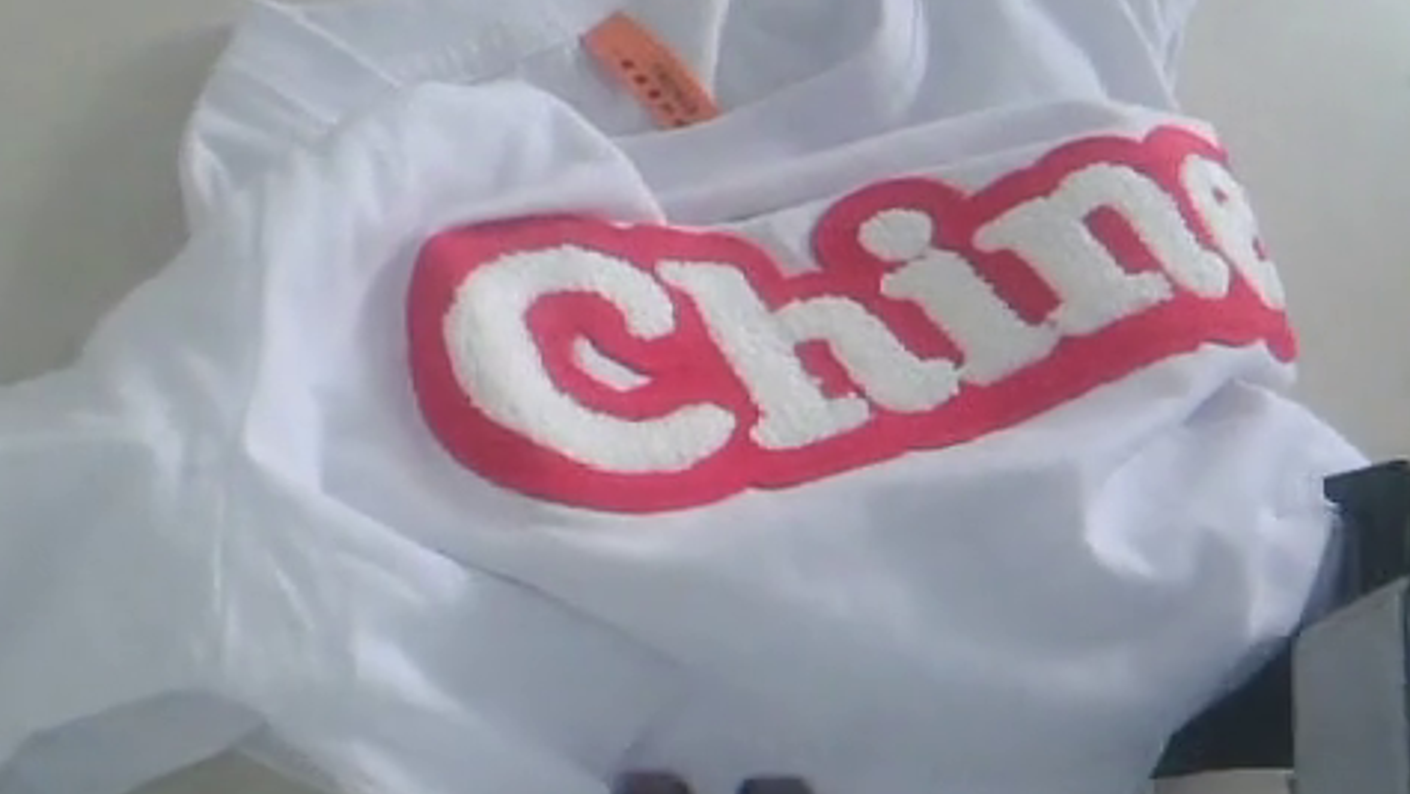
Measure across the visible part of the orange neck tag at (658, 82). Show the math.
Physical size ≈ 3.4 cm
Edge pixels: (599, 23), (698, 122)
Apparent size = √((698 − 599)² + (122 − 23)²) = 140 px
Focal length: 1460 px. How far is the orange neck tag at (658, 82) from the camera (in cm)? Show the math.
Depth = focal length × physical size ÷ apparent size = 1460 × 3.4 ÷ 140 = 35.5 cm
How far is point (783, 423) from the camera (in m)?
0.30
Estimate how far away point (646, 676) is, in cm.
29.4
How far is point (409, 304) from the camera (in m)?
0.29
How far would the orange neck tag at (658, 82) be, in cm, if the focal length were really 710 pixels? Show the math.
Depth = focal length × physical size ÷ apparent size = 710 × 3.4 ÷ 140 = 17.2 cm
